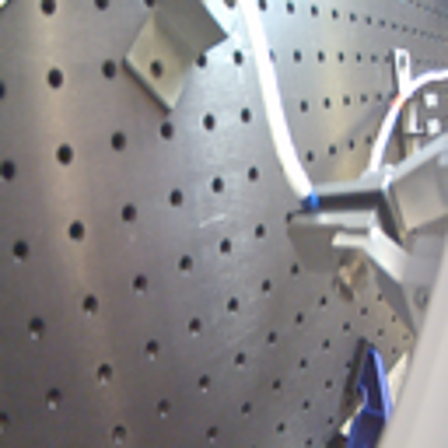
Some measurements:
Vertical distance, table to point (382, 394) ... 3.2 centimeters
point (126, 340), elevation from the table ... 0.0 centimeters
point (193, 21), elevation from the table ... 1.7 centimeters
